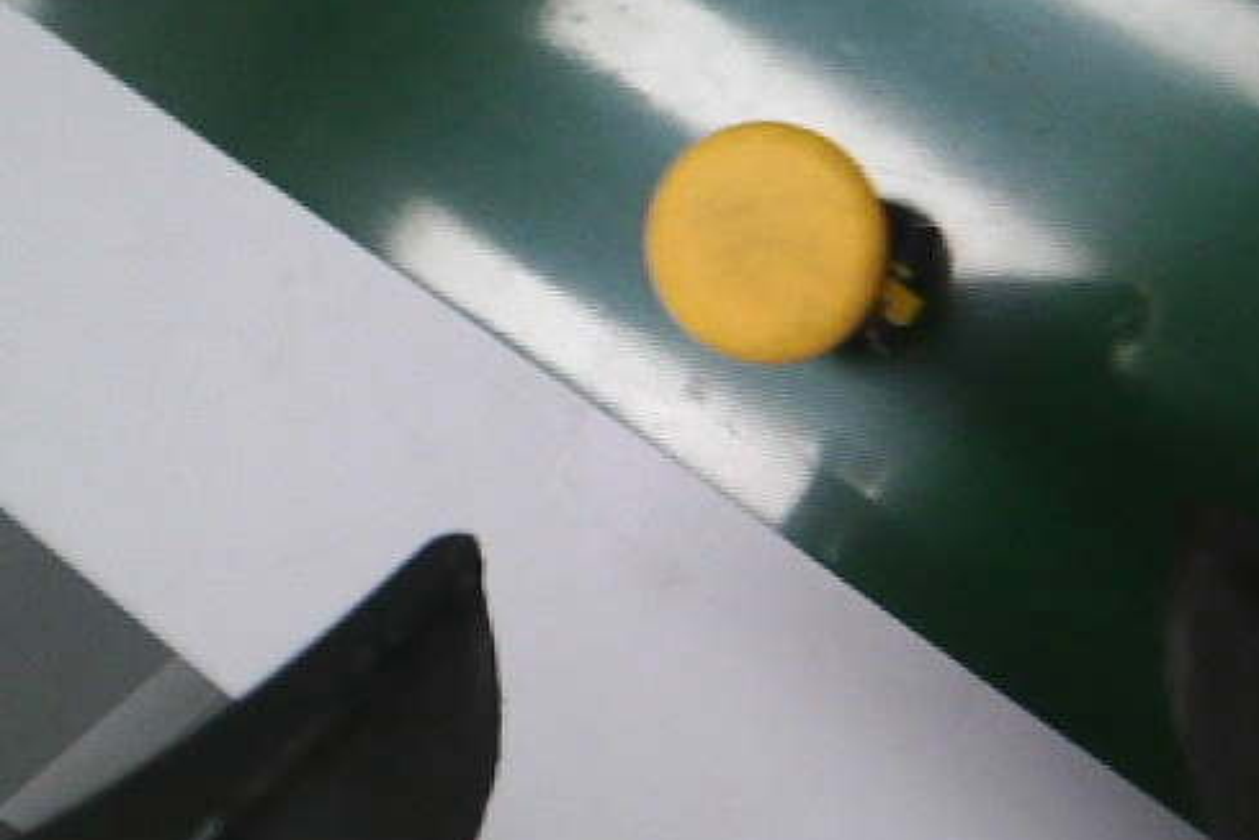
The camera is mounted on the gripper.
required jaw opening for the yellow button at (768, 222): 3.3 cm.
